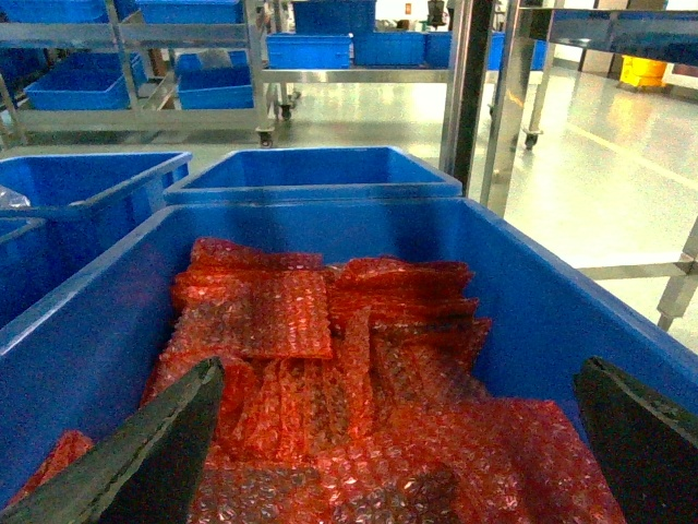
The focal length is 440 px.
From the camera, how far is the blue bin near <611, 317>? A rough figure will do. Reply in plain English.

Estimated at 247 mm.

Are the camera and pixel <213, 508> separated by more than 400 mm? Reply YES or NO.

NO

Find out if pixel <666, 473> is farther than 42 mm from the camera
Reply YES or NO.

YES

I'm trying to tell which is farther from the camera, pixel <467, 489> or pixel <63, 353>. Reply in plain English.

Pixel <63, 353>, by depth.

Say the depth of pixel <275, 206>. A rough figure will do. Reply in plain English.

About 497 mm from the camera.

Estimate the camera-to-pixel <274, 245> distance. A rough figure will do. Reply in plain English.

Its depth is about 512 mm.

